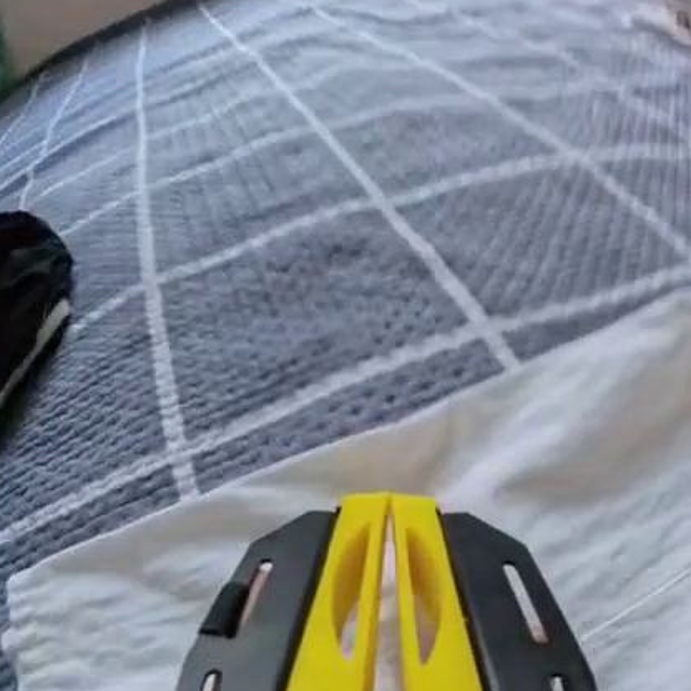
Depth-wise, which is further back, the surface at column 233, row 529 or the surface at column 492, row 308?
surface at column 492, row 308
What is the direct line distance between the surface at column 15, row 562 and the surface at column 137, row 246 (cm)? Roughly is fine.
26
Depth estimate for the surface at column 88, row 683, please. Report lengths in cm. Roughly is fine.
16
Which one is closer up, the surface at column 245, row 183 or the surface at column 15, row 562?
surface at column 15, row 562
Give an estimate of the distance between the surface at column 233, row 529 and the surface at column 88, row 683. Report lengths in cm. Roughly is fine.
11
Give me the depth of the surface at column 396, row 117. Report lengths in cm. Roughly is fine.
45
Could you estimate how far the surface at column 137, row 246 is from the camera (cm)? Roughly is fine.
38
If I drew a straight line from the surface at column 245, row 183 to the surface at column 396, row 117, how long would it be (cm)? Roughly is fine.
16
